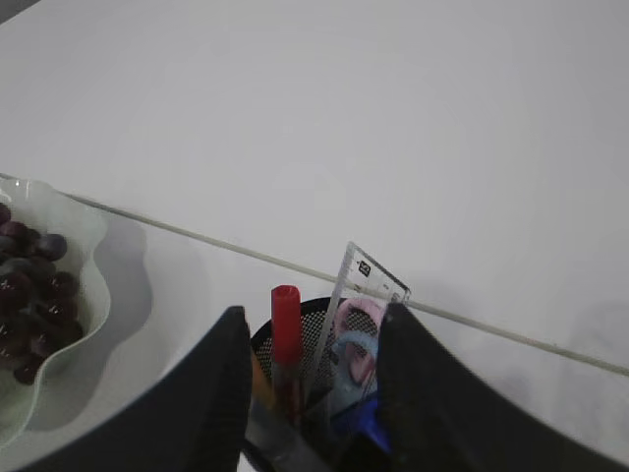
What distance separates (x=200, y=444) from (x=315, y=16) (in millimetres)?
596

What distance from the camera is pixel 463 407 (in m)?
0.075

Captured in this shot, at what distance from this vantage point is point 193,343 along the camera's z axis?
0.320m

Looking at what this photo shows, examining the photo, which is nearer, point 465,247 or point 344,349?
point 344,349

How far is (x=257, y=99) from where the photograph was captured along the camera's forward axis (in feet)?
1.618

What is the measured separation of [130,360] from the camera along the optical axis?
1.036 feet

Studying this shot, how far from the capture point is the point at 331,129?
1.484 feet

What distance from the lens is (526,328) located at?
1.017 ft

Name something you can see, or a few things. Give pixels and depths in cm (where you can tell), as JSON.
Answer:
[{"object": "clear ruler", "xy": [358, 285]}, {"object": "red-capped glue", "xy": [287, 330], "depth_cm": 19.4}, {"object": "pen holder", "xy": [316, 320], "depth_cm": 21.3}]

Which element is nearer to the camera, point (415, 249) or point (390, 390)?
point (390, 390)

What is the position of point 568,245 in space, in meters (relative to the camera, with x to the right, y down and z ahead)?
(0.180, 0.020, 0.348)

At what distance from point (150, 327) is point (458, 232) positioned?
0.757 feet

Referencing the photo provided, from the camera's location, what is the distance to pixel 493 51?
0.516 meters

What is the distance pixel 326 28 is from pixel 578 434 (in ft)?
1.581

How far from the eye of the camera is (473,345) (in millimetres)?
305

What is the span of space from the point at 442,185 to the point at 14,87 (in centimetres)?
48.1

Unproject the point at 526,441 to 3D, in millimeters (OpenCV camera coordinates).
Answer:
(28, 30, 65)

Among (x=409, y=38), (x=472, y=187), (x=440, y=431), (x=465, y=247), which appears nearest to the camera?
(x=440, y=431)
